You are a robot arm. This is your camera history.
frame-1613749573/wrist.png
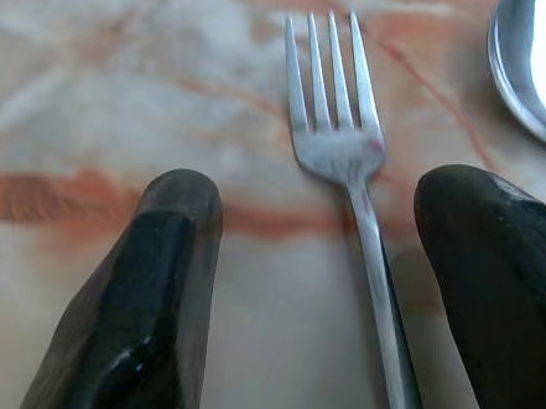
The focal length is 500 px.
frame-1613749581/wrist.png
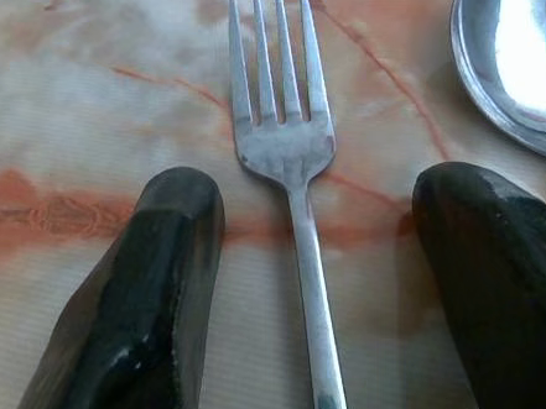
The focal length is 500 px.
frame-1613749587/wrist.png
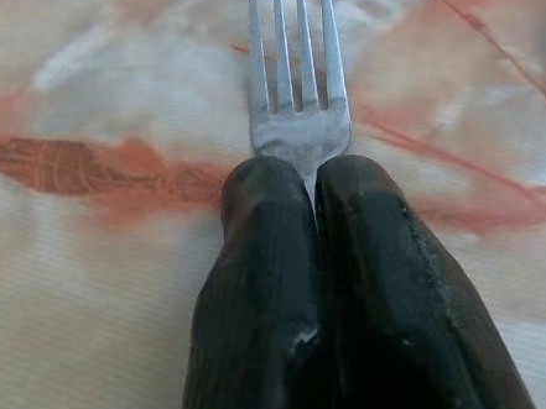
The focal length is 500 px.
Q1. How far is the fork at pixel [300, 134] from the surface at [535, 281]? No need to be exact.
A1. 6cm

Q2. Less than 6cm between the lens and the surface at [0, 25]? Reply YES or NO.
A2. NO

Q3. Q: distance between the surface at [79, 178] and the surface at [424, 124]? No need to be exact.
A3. 8cm

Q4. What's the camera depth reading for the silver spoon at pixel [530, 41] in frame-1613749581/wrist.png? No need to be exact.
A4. 11cm

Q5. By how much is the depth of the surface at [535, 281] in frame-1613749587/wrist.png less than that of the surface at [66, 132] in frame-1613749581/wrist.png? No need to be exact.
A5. 3cm

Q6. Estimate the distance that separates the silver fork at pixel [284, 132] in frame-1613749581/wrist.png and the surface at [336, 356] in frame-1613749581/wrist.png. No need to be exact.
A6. 5cm

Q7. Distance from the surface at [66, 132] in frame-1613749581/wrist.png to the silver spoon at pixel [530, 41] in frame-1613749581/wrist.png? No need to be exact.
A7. 11cm

